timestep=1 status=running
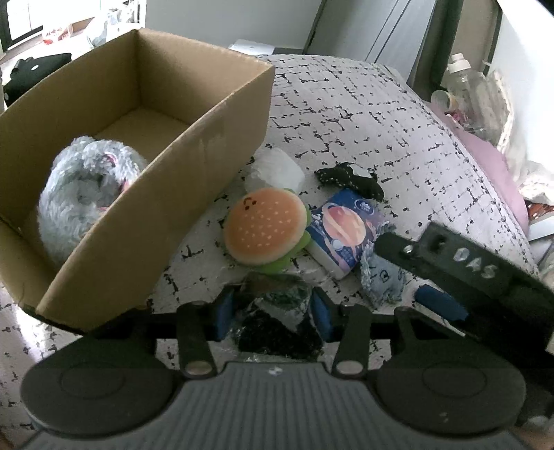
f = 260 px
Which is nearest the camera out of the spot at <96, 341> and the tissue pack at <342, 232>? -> From the camera's viewpoint, the closer of the spot at <96, 341> and the tissue pack at <342, 232> is the spot at <96, 341>.
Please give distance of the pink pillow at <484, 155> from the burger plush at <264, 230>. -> A string stretched from the pink pillow at <484, 155> to the burger plush at <264, 230> would measure 51.9 centimeters.
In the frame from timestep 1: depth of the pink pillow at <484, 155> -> The distance between the camera and the pink pillow at <484, 155> comes out to 38.4 centimeters.
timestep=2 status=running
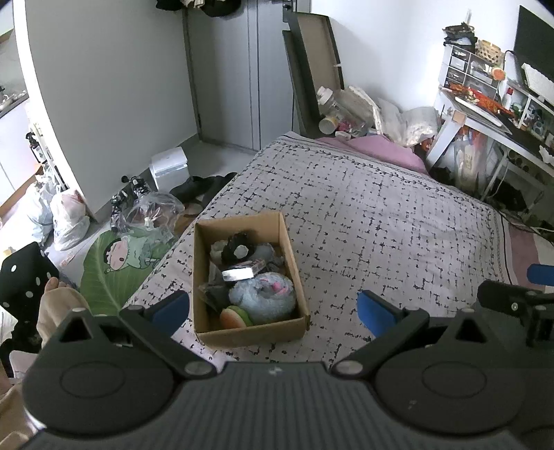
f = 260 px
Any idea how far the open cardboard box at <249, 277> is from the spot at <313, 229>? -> Measured in 3D, the distance from the open cardboard box at <249, 277> to the spot at <313, 229> is 20.7 centimeters.
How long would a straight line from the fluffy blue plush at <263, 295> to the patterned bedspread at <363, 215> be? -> The actual distance between the fluffy blue plush at <263, 295> and the patterned bedspread at <363, 215> is close to 31.6 centimeters.
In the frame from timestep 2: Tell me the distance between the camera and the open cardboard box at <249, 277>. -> The open cardboard box at <249, 277> sits 38.5 centimeters from the camera.
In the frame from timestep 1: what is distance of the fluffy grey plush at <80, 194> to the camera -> The camera sees the fluffy grey plush at <80, 194> at a depth of 11.4 centimeters.
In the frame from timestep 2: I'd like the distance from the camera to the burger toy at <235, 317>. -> The burger toy at <235, 317> is at a depth of 36.3 centimeters.
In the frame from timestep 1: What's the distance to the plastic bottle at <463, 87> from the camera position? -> The plastic bottle at <463, 87> is at a depth of 43.0 centimeters.
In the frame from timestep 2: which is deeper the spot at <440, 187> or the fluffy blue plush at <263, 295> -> Looking at the spot at <440, 187> and the fluffy blue plush at <263, 295>, the one further back is the spot at <440, 187>.
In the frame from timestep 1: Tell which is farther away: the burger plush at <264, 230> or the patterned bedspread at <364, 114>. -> Of the pair the burger plush at <264, 230> and the patterned bedspread at <364, 114>, the one farther out is the patterned bedspread.
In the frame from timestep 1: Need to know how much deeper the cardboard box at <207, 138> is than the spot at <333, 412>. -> Subtracting the depth of the spot at <333, 412> from that of the cardboard box at <207, 138> gives 8.2 centimeters.
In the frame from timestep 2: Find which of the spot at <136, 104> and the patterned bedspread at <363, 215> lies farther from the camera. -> Comparing the patterned bedspread at <363, 215> and the spot at <136, 104>, the more distant object is the spot at <136, 104>.
